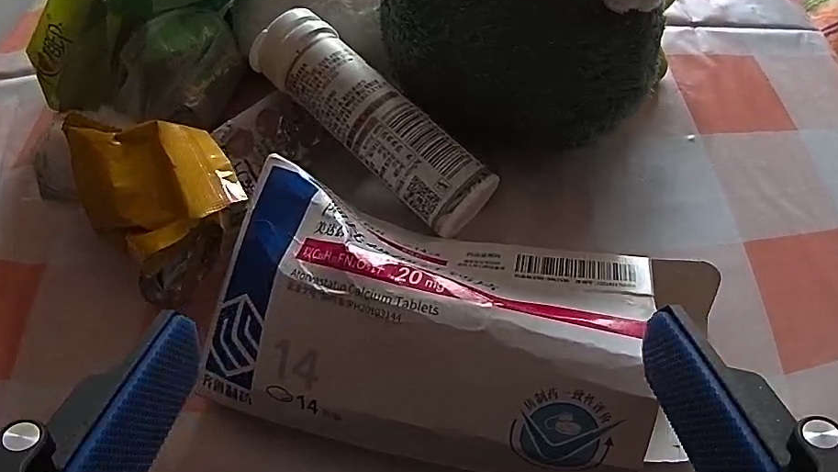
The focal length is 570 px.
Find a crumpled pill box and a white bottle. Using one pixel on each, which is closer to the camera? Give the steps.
Crumpled pill box: at (434, 348), depth ≈ 13.1 cm
White bottle: at (368, 118), depth ≈ 19.4 cm
Comparison: 13.1 < 19.4
Answer: crumpled pill box
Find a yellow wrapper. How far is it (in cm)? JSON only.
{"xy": [148, 184], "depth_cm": 18.0}
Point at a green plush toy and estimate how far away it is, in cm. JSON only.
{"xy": [519, 19], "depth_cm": 17.1}
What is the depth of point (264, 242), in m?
0.162
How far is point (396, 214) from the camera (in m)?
0.214
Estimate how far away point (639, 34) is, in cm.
16.8
